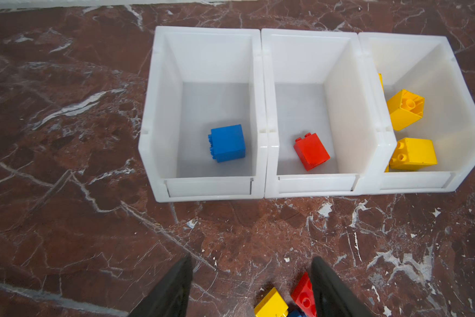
**Would the tool's pointing direction hit within 3.6 centimeters of the red lego at (312, 153)?**
No.

**Is the blue brick at (225, 139) at a distance of less than 40 centimeters from the tips of the gripper fingers?**
Yes.

**Compared with the jaws, is the yellow brick at (271, 309) on the left or the right? Use a full sentence.**
Aligning the TCP with the yellow brick at (271, 309) requires a shift to the right.

**How far is the yellow brick at (271, 309) from me, looking through this camera? No need to be exact. Use a full sentence.**
The distance from the camera to the yellow brick at (271, 309) comes out to 20 centimeters.

**What vertical jog, in the gripper's frame, puts the fingertips in line with the yellow brick at (271, 309)? No need to be exact. Use a full sentence.**
Viewed through the wrist-mounted camera, the yellow brick at (271, 309) is displaced vertically from the gripper's boresight by 13 centimeters down.

